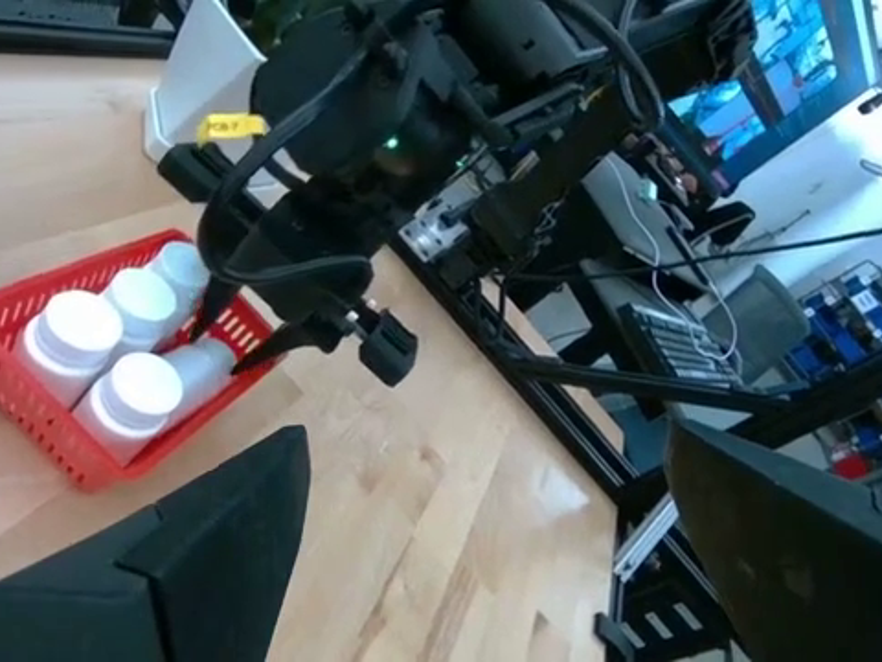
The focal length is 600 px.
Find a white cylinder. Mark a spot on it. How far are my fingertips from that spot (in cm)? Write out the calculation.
Where the fingertips would meet: pixel (484, 440), depth ≈ 11.0 cm
White cylinder: pixel (70, 337), depth ≈ 28.6 cm
Ahead = object depth - fingertip depth = 28.6 - 11.0 = 17.6 cm
Right of the fingertips ≈ -18.4 cm
Down from the fingertips ≈ -1.9 cm
Total distance = √(ahead² + right² + down²) = √(17.6² + (-18.4)² + (-1.9)²) = 25.5 cm
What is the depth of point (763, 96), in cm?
130.7
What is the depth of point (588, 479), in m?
0.747
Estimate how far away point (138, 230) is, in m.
0.450
